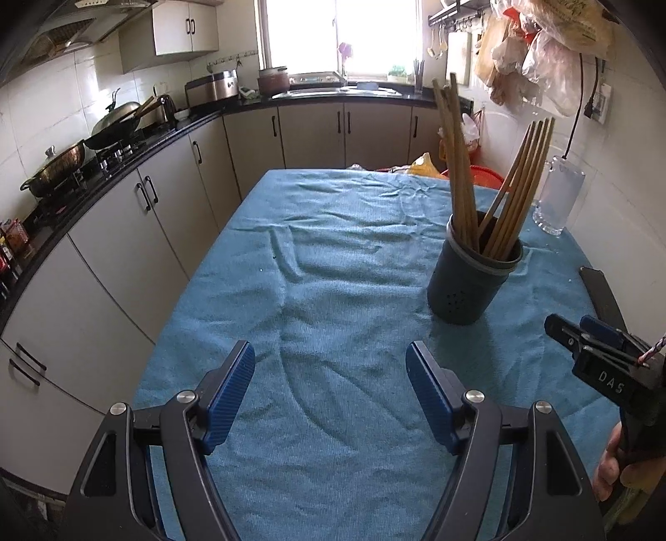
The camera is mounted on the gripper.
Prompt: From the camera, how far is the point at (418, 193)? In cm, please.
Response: 45.9 centimeters

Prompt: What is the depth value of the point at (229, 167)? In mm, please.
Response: 1438 millimeters

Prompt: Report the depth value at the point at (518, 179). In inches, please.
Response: 7.6 inches

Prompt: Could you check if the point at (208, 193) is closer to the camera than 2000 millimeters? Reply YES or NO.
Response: YES

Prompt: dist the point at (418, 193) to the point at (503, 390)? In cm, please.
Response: 38.0 centimeters

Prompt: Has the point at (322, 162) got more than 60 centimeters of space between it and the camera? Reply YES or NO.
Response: YES

